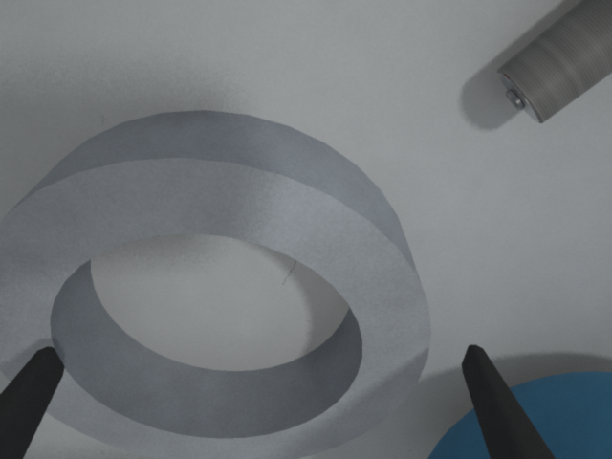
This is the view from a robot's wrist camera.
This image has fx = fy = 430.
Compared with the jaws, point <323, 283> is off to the right.
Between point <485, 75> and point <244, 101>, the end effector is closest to point <244, 101>.
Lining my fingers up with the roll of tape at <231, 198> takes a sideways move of 0.4cm to the left.
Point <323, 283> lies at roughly 12.7cm from the camera.
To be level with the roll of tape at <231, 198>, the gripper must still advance 0.7cm.
